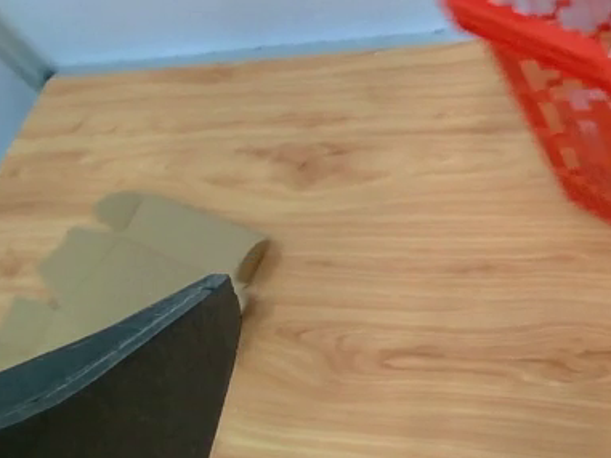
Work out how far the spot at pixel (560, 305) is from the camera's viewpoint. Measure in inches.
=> Approximately 19.6 inches.
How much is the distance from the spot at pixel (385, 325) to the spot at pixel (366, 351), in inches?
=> Around 1.0 inches, point to point.
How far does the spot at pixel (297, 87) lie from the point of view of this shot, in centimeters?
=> Roughly 74.8 centimeters from the viewpoint.
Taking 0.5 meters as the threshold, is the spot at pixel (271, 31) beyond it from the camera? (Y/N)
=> Y
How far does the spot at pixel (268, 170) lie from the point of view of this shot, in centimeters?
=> Around 70.1 centimeters.
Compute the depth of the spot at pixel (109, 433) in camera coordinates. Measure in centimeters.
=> It's roughly 10.1 centimeters from the lens.
